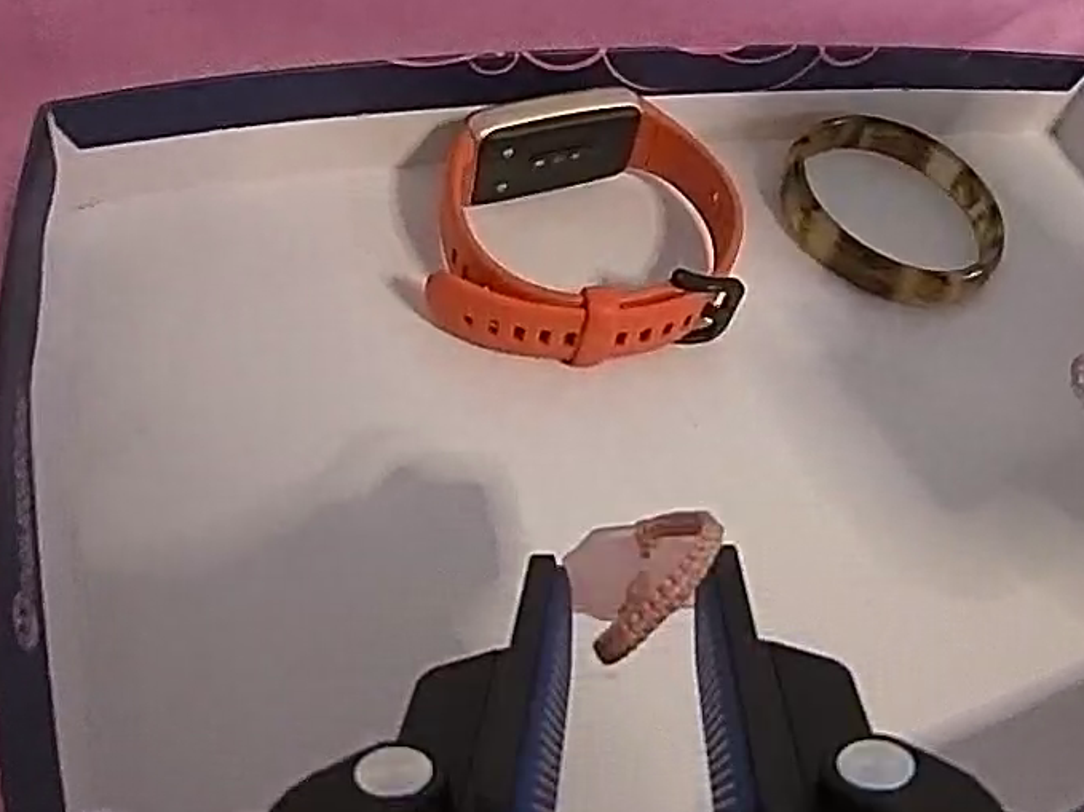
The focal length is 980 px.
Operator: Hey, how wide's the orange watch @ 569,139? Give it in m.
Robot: I'd put it at 0.066 m.
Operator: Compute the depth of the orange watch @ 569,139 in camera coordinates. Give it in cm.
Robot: 21.8 cm from the camera.
